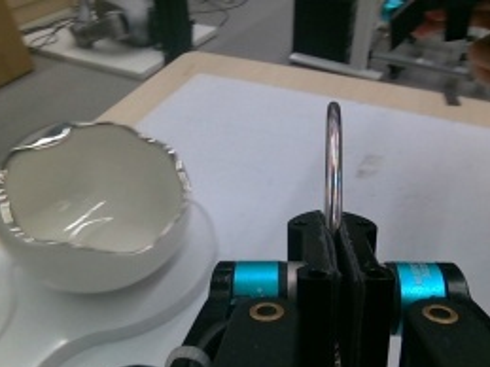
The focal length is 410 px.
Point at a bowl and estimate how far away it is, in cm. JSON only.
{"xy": [89, 218], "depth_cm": 33.4}
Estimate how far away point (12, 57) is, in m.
1.848
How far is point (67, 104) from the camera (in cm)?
176.7
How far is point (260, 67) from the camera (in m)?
0.708
